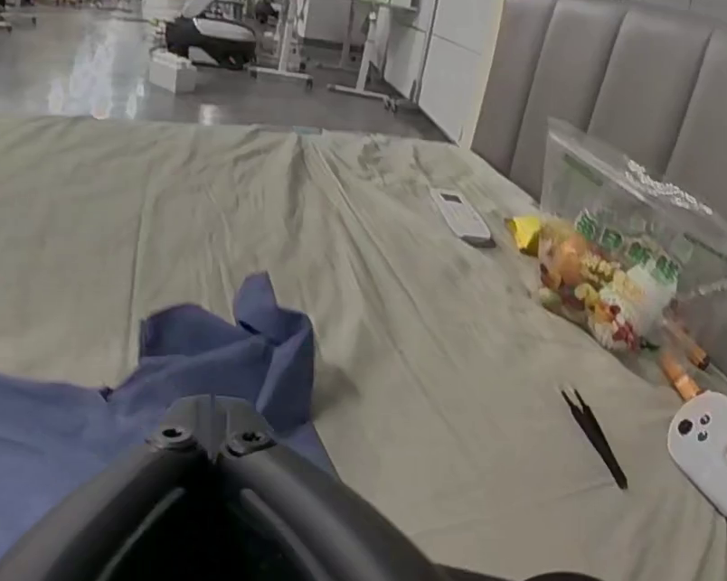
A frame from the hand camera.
I'd like the distance from the camera to the spot at (19,408). Reply in plain English. -> 276 mm from the camera.
the depth at the spot at (120,14)? Reply in plain English. -> Roughly 5006 mm from the viewpoint.
What's the depth of the spot at (8,80) in this frame? Reply in plain English. -> The depth is 2456 mm.
How much further away from here is the spot at (333,470) than the spot at (39,481)? Reply in plain English. -> 81 mm, approximately.
in the picture how much farther away the spot at (410,49) is than the spot at (459,157)
Reply in plain English. -> The gap is 2531 mm.
How far is it from the spot at (39,481) over to the spot at (120,14)? Reply in plain English. -> approx 6426 mm
